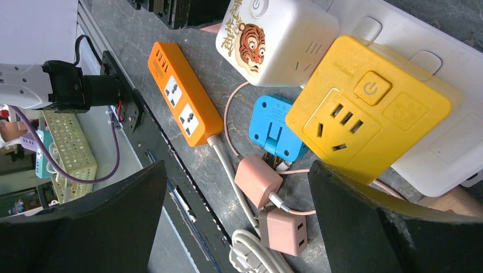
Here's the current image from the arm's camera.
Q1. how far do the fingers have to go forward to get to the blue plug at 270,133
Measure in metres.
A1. Approximately 0.080m.

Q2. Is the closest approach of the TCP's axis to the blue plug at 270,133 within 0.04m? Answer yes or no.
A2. no

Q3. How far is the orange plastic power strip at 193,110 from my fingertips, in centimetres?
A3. Around 17.8cm to the orange plastic power strip at 193,110.

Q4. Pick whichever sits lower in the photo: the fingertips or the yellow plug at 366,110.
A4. In the photo, the fingertips appear lower than the yellow plug at 366,110.

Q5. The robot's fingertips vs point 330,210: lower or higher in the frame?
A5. In the frame, the robot's fingertips appear higher than point 330,210.

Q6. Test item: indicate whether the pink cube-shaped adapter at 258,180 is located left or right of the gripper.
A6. I'd say right.

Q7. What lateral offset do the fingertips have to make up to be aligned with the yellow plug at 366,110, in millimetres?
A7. About 61mm to the right, I think.

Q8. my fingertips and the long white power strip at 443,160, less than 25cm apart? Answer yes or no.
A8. yes

